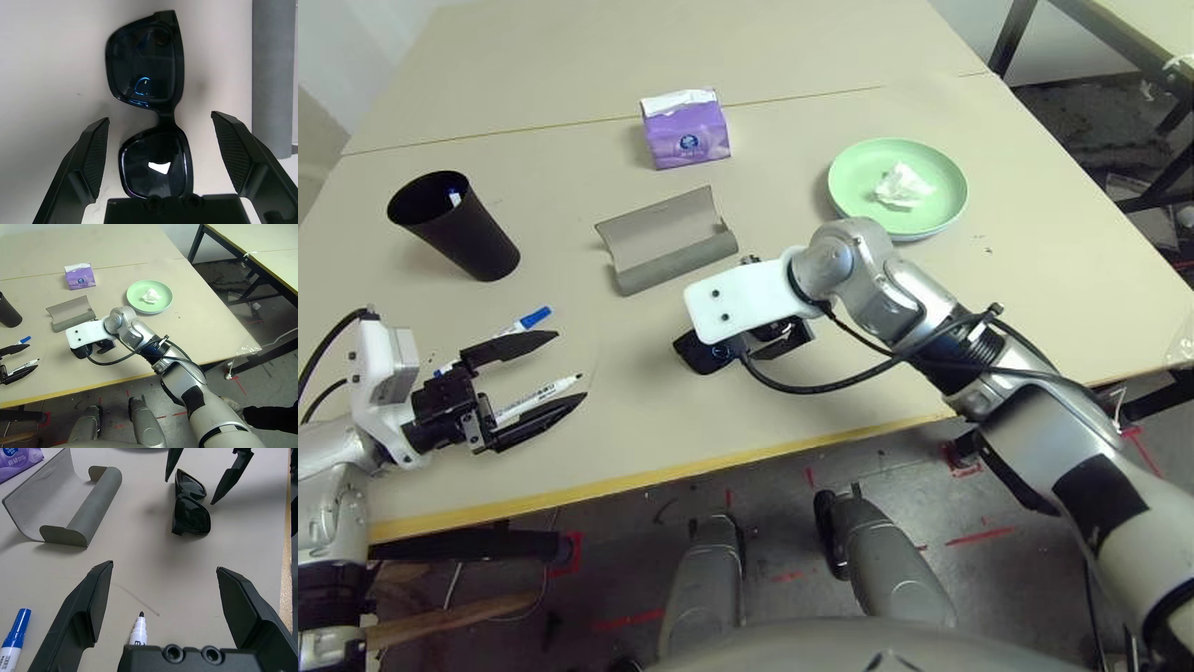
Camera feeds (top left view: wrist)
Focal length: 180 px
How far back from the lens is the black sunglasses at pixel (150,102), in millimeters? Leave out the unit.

132

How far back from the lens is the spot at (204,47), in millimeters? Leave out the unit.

165

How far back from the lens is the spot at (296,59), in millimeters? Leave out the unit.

206

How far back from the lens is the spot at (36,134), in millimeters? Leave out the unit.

122

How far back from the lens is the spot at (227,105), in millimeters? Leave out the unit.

178

